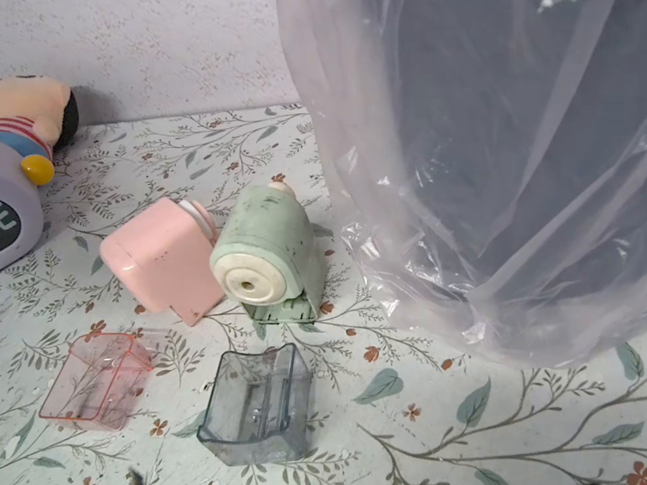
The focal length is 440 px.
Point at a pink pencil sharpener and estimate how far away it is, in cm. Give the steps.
Pixel: (156, 252)
Edge pixels: (134, 295), (214, 223)
Span in the image = sqrt((214 - 134)^2 + (295 - 223)^2) = 108 px
Real span ≈ 7.6 cm
Distance = focal length * real span / span in the image = 440 * 7.6 / 108 = 31.0 cm
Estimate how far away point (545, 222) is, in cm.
18.6
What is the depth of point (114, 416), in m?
0.326
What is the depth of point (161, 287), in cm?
32.5
